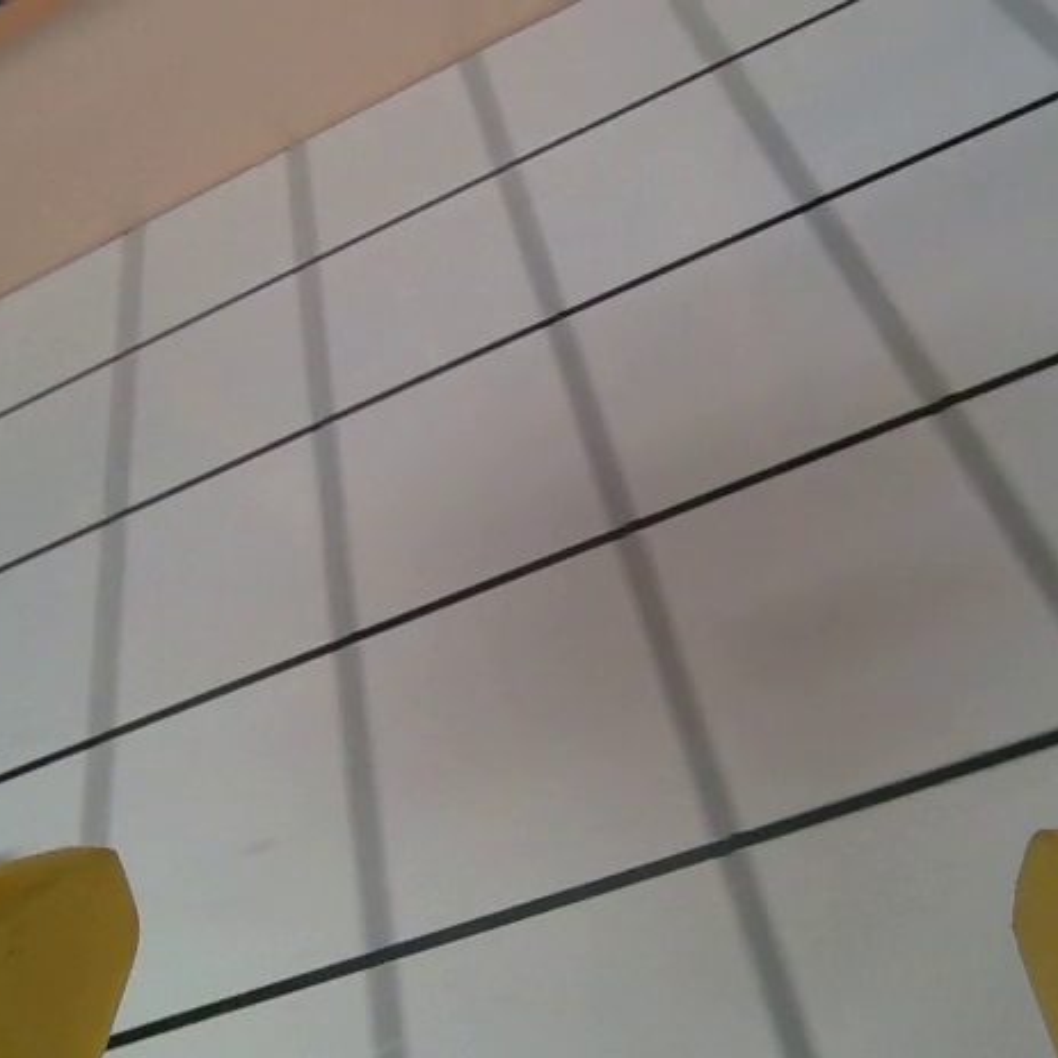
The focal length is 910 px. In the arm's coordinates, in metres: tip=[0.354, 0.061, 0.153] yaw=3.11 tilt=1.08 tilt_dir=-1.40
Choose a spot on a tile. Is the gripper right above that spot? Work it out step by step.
Tile: pixel (871, 640)
Spot straight below the gripper: (784, 1025)
Error right in the image ≈ 0.036 m
Error up in the image ≈ 0.089 m
Image right, in the arm's axes = (cos(yaw), sin(yaw)) = (cos(3.11), sin(3.11)) = (-1.000, 0.032)
Image up, in the arm's axes = (-sin(yaw), cos(yaw)) = (-0.032, -1.000)
Move = error right · image right + error up · image up = 0.036 · (-1.000, 0.032) + 0.089 · (-0.032, -1.000) = (-0.039, -0.088) m
Target = tip + move = (0.354, 0.061) + (-0.039, -0.088) = (0.315, -0.027) m
Length of the move = √((-0.039)² + (-0.088)²) = 0.096 m
Lined up (within 0.02 m)? 0.096 ≥ 0.02, so no
